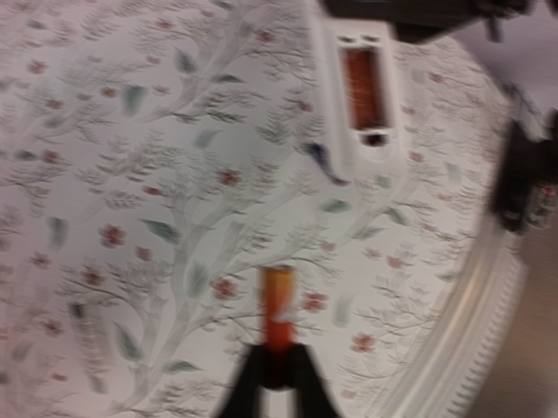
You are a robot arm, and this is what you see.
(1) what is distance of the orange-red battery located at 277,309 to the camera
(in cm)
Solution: 8.8 cm
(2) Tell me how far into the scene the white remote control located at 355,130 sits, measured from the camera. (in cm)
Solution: 14.9 cm
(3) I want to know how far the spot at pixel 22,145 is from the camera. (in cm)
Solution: 19.6 cm
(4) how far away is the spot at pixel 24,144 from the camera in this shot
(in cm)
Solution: 19.6 cm
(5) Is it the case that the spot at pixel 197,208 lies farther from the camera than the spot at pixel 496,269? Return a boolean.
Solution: false
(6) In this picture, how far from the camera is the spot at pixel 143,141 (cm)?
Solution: 22.6 cm
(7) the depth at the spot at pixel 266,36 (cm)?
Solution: 28.0 cm
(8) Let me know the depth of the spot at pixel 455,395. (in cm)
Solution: 24.6 cm
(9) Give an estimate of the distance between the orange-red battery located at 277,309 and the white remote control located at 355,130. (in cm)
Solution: 10.2 cm
